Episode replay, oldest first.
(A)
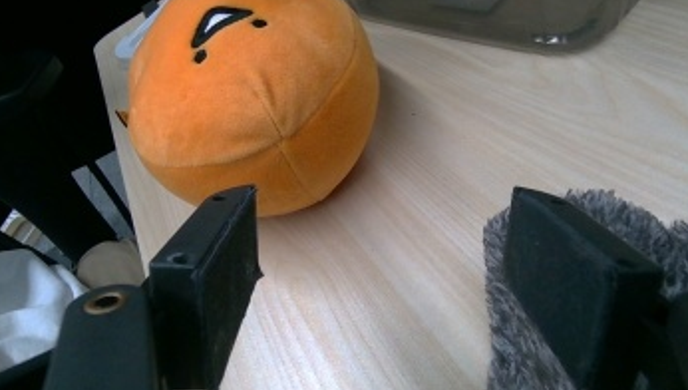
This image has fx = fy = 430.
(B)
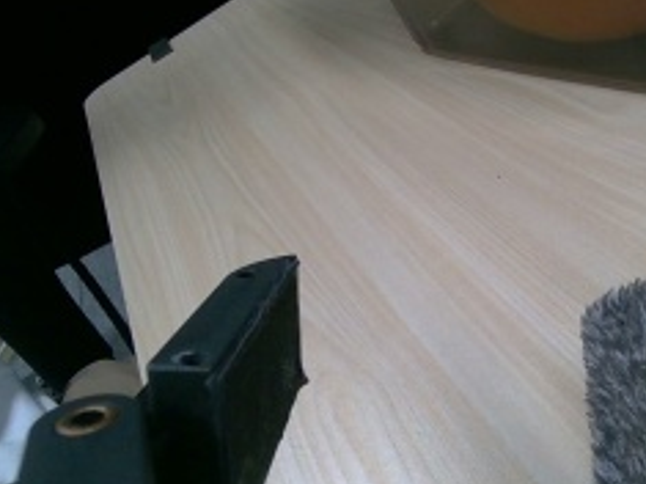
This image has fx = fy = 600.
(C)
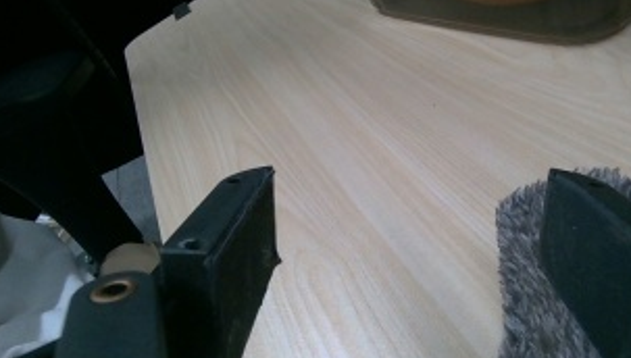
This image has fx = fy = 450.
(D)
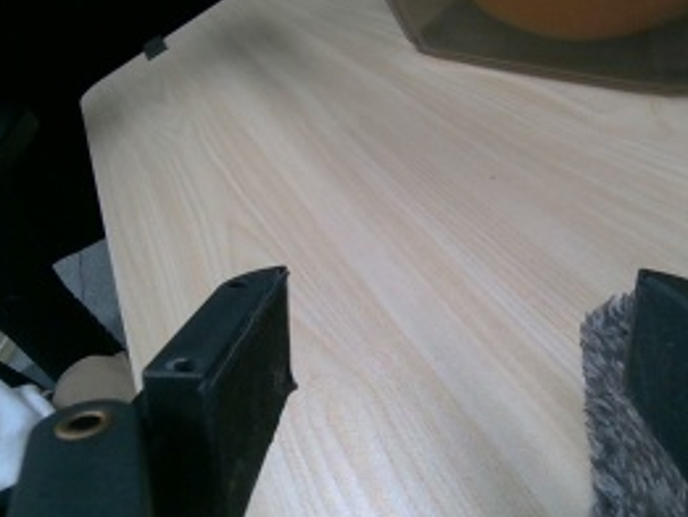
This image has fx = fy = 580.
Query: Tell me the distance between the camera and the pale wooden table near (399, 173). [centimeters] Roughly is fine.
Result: 27
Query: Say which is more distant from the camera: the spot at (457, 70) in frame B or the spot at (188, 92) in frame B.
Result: spot at (188, 92) in frame B
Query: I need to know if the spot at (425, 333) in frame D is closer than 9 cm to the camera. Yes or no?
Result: no
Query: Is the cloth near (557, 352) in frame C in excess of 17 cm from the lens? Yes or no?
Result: no
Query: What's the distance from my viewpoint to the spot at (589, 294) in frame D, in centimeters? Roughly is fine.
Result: 18
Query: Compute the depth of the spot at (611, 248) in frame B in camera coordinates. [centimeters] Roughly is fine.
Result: 19
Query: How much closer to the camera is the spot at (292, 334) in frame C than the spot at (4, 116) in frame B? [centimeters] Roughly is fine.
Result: 28
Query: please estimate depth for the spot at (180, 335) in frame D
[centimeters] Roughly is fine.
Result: 8
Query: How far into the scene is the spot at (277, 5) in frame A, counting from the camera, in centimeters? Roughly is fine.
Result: 17
